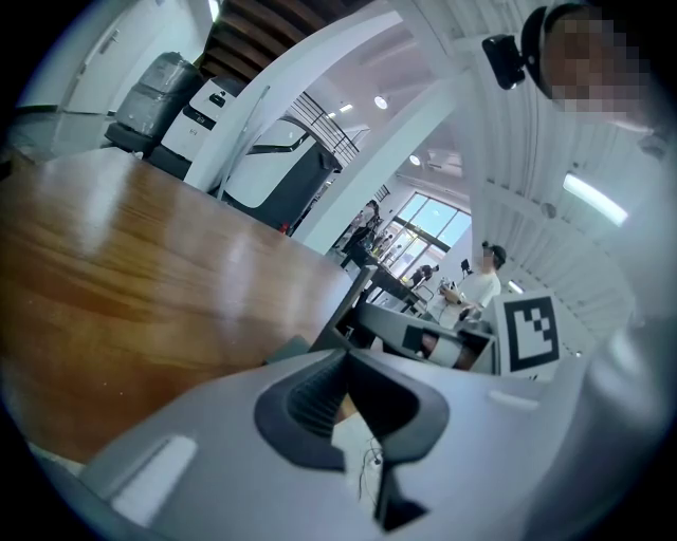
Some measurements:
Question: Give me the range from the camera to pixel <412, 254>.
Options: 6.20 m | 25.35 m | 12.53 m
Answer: 6.20 m

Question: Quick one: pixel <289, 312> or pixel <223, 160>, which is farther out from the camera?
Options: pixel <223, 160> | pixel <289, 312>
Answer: pixel <223, 160>

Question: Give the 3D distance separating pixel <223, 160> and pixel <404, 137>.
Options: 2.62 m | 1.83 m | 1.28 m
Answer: 1.28 m

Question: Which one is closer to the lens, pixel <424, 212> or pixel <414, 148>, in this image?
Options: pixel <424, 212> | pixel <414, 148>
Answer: pixel <414, 148>

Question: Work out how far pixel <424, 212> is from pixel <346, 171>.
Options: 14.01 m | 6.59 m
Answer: 6.59 m

